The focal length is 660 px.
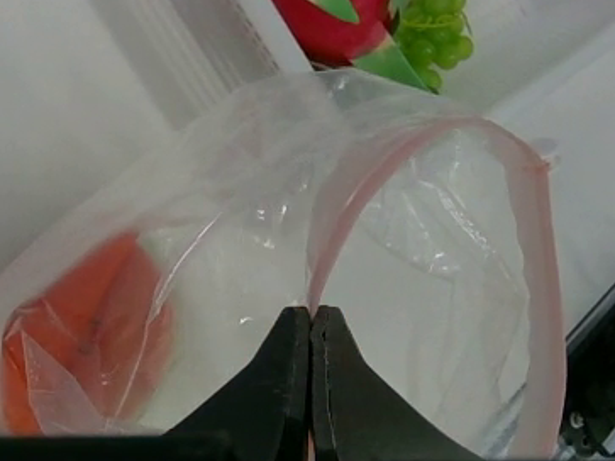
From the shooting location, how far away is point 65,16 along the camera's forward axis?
16.48 inches

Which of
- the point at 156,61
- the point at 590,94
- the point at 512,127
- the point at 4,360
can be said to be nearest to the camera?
the point at 4,360

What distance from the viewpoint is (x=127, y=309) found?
1.178 feet

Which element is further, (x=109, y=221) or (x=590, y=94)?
(x=590, y=94)

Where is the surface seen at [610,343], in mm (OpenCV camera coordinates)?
(257, 95, 557)

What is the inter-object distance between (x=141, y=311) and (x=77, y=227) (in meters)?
0.073

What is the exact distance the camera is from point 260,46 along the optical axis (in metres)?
0.463

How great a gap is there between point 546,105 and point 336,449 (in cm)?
57.0

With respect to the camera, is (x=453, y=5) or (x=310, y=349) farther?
(x=453, y=5)

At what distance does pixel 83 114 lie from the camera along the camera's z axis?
1.358ft

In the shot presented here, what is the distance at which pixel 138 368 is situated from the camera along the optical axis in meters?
0.363

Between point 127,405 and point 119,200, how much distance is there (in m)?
0.124

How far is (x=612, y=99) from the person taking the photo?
24.60 inches

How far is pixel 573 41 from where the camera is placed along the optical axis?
19.54 inches

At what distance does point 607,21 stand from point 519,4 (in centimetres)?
10.1

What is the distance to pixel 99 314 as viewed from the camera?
13.98 inches

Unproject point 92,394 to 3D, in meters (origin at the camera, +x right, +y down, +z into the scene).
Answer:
(-0.115, 0.087, 0.351)

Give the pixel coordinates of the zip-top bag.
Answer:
[417, 241]
